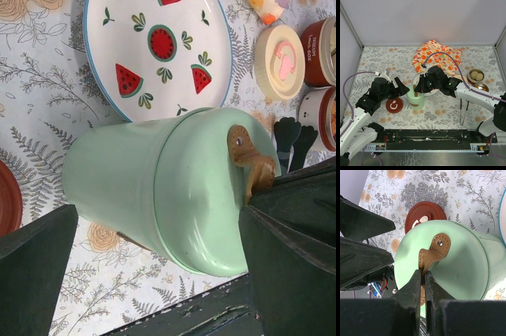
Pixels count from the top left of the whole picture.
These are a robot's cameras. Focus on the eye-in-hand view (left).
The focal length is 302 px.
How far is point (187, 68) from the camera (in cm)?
36.7
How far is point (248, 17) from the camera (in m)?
0.442
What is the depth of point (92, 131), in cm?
27.5
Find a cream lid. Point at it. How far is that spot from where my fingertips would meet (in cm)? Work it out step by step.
Where the fingertips would meet: at (158, 209), depth ~ 14.9 cm
Cream lid: at (279, 61), depth ~ 46.6 cm
Forward = object depth - fingertip depth = 46.6 - 14.9 = 31.7 cm
Right of the fingertips ~ 18.4 cm
Down from the fingertips ~ -18.9 cm
Straight-line distance = sqrt(forward**2 + right**2 + down**2) = sqrt(31.7**2 + 18.4**2 + (-18.9)**2) = 41.2 cm
